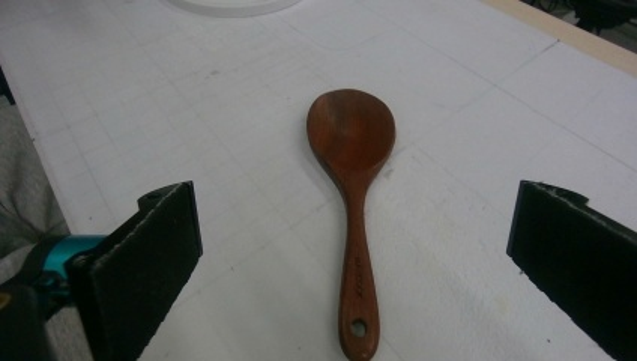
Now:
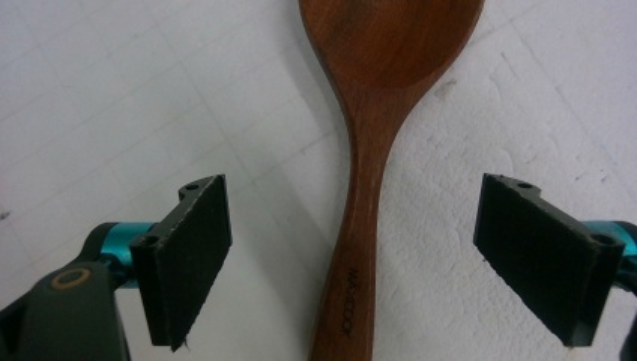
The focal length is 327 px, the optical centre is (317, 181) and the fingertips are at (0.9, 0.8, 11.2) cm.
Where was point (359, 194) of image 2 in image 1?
[353, 219]
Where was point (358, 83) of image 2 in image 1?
[343, 169]
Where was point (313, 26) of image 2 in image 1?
[316, 149]
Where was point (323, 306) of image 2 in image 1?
[343, 282]
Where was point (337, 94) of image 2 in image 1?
[332, 176]
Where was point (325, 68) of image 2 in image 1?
[325, 167]
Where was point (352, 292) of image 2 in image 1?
[359, 270]
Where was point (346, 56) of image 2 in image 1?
[335, 159]
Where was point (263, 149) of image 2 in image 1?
[295, 210]
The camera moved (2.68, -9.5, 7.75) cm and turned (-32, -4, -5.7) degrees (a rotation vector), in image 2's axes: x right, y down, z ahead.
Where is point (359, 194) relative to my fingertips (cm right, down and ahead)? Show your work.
Match in image 1: (353, 219)
Lens distortion: small
Without the rotation = (353, 219) rotated by (32, 4, 5.7) degrees = (387, 31)
Shift in y = 31 - 194 = -163 px
Pixels from centre = 31 - 181 = -150 px
Depth = (focal length × move down - pixels from centre × move ahead) / shift = (327 × (-9.5) - (-150) × 7.75) / (-163) = (-3106.5 - (-1162.5)) / (-163) = -1944 / (-163) = 11.9 cm
Right of the camera = (x - centre x) × depth / focal length = (359 - 317) × 11.9 / 327 = 1.5 cm
Down from the camera = (y - centre y) × depth / focal length = (194 - 181) × 11.9 / 327 = 0.5 cm
From the fingertips = (right, down, depth) - fingertips = (1.5, 0.5, 11.9) - (0.9, 0.8, 11.2) = (0.6, -0.3, 0.7) cm
Is that point where the fingertips would close? maybe
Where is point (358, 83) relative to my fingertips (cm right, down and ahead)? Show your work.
Match in image 1: (343, 169)
Lens distortion: small
Without the rotation = (343, 169) rotated by (32, 4, 5.7) degrees = (386, -36)
Shift in y = -36 - 83 = -119 px
Pixels from centre = -36 - 181 = -217 px
Depth = (focal length × move down - pixels from centre × move ahead) / shift = (327 × (-9.5) - (-217) × 7.75) / (-119) = (-3106.5 - (-1681.75)) / (-119) = -1424.75 / (-119) = 12.0 cm
Right of the camera = (x - centre x) × depth / focal length = (358 - 317) × 12.0 / 327 = 1.5 cm
Down from the camera = (y - centre y) × depth / focal length = (83 - 181) × 12.0 / 327 = -3.6 cm
From the fingertips = (right, down, depth) - fingertips = (1.5, -3.6, 12.0) - (0.9, 0.8, 11.2) = (0.6, -4.4, 0.8) cm
Is that point where the fingertips would close? no
